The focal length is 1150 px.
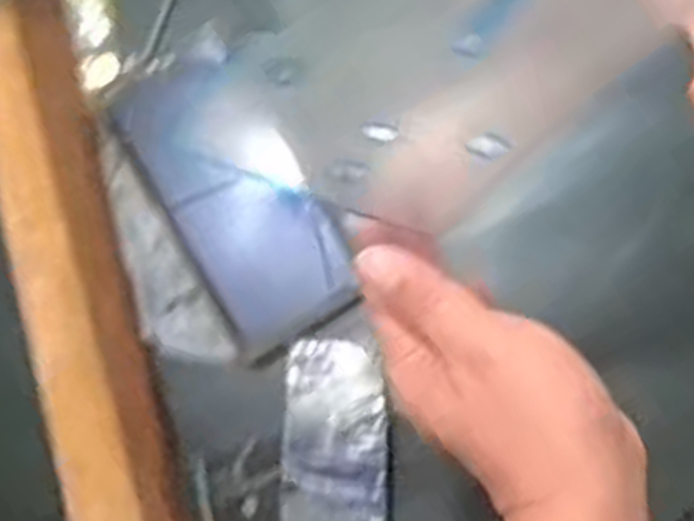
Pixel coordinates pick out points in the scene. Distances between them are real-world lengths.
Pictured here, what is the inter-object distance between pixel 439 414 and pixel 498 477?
0.028m

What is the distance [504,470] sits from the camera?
0.384 meters

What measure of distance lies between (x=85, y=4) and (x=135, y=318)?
0.171 meters

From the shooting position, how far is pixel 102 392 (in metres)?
0.555

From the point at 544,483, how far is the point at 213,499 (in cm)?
23.6

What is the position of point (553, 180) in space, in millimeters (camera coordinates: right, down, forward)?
(106, -41, 585)

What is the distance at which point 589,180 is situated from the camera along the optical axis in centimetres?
58.5

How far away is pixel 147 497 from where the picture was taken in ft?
1.808

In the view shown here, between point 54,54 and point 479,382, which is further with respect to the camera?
point 54,54

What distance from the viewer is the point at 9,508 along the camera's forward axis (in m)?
0.644

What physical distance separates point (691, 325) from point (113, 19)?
34.3 centimetres

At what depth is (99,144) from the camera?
60.0 cm

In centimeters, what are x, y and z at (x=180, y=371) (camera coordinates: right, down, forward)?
(-7.7, 5.2, 57.8)

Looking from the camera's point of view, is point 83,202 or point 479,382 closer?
point 479,382

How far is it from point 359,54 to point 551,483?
0.153 meters

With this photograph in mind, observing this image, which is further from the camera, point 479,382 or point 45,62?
point 45,62

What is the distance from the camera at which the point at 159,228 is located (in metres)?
0.588

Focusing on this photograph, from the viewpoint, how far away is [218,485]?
0.574 meters

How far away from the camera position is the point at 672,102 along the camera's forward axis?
57.2 cm

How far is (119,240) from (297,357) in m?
0.107

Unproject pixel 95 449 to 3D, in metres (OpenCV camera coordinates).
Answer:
(-0.109, 0.082, 0.546)
